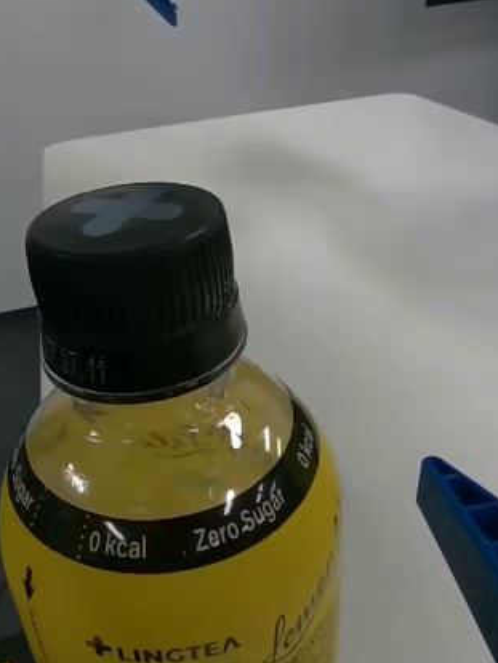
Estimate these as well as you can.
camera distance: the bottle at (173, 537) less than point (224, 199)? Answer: yes
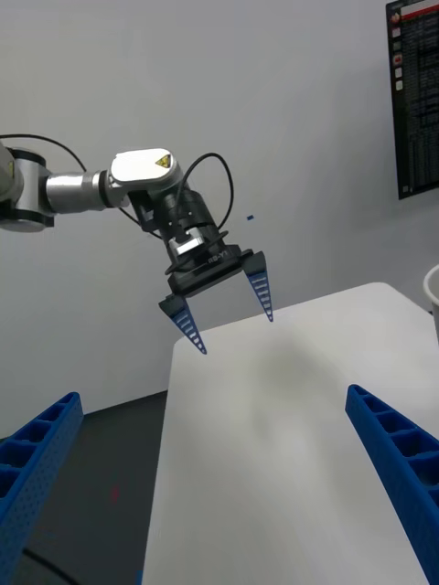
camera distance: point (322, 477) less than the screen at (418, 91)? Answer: yes
